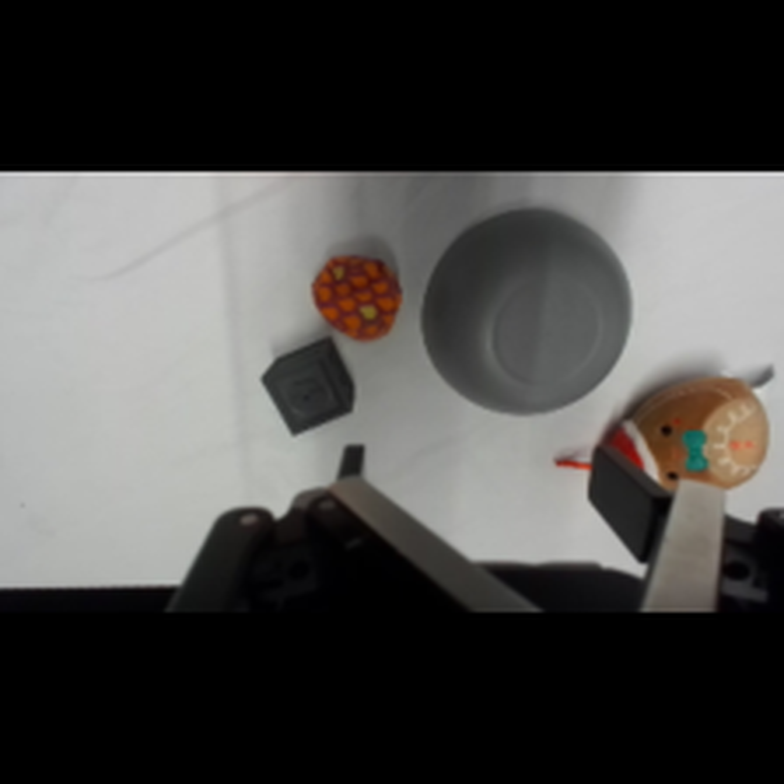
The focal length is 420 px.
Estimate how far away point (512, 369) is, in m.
0.326
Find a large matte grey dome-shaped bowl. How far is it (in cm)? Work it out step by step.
Location: (526, 313)
Edges: (452, 385), (598, 239)
Apparent size = sqrt((598 - 452)^2 + (385 - 239)^2) = 206 px
Actual size: about 15.5 cm
Depth = focal length * actual size / apparent size = 420 * 15.5 / 206 = 31.6 cm
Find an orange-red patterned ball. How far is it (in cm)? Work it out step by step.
Location: (358, 292)
Edges: (317, 283), (397, 309)
Apparent size = sqrt((397 - 317)^2 + (309 - 283)^2) = 84 px
Actual size: about 6.4 cm
Depth = focal length * actual size / apparent size = 420 * 6.4 / 84 = 32.0 cm
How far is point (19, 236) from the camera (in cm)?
33.9
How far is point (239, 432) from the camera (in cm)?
40.4
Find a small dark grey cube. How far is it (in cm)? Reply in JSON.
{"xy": [309, 383], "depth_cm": 33.9}
